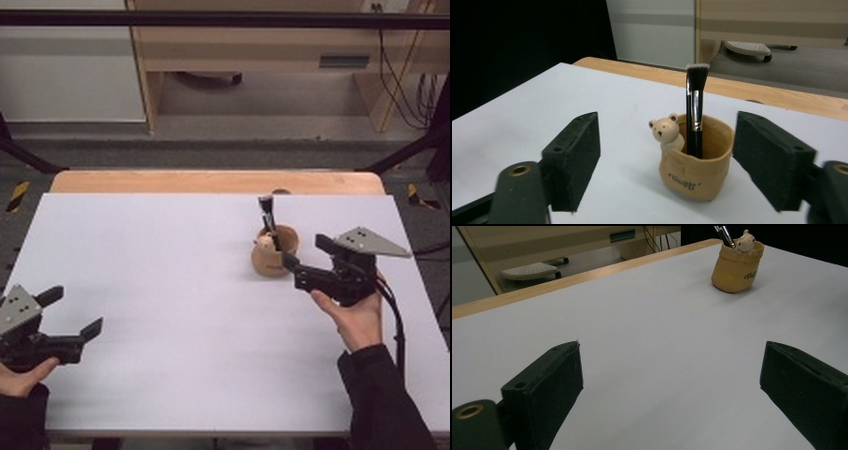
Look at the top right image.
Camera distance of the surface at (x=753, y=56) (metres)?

The surface at (x=753, y=56) sits about 1.79 metres away.

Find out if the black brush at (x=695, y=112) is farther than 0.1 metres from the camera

Yes.

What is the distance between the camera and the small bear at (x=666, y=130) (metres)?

Roughly 0.20 metres.

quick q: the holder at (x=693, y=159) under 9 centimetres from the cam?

No.

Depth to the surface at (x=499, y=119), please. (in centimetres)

The depth is 42 centimetres.

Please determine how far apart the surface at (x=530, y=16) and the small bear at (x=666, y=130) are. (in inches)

It's about 55 inches.

